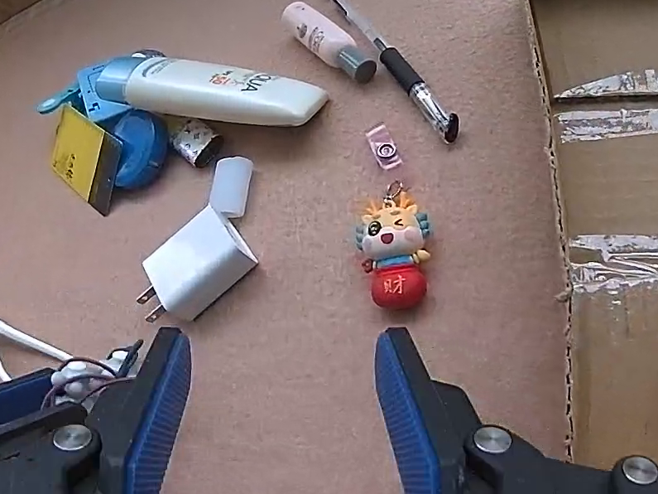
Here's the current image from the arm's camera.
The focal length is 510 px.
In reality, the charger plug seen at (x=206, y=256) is 0.050 meters wide.
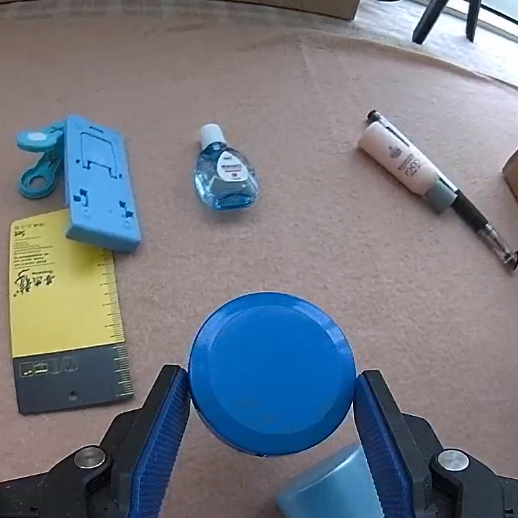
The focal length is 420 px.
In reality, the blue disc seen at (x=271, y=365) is 0.045 meters wide.
